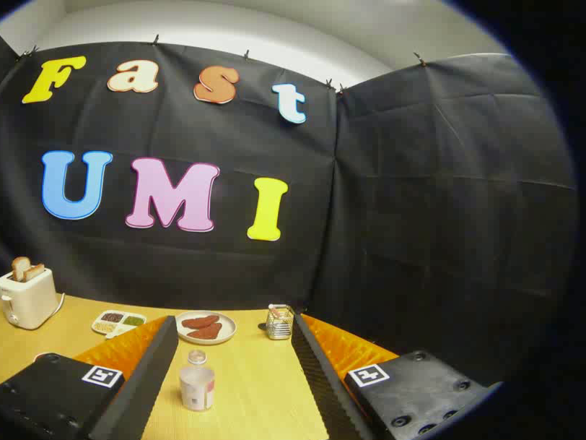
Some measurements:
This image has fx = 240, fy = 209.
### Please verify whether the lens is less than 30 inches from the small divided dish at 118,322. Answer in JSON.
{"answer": true}

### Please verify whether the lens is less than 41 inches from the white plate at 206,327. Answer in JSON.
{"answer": true}

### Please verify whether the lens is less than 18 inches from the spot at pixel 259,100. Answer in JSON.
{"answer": false}

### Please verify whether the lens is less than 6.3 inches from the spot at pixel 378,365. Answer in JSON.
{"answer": true}

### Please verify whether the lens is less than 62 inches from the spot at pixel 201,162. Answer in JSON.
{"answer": true}

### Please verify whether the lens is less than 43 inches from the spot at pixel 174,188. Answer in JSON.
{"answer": true}

